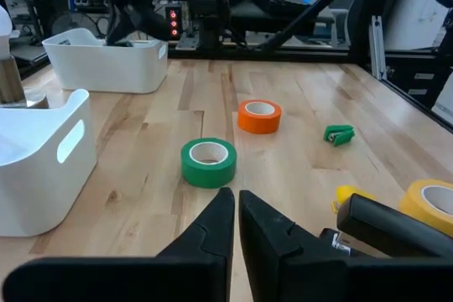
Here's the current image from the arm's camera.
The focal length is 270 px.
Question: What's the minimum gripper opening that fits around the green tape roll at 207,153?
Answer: 0.057 metres

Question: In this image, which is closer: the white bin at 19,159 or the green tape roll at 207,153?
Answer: the white bin

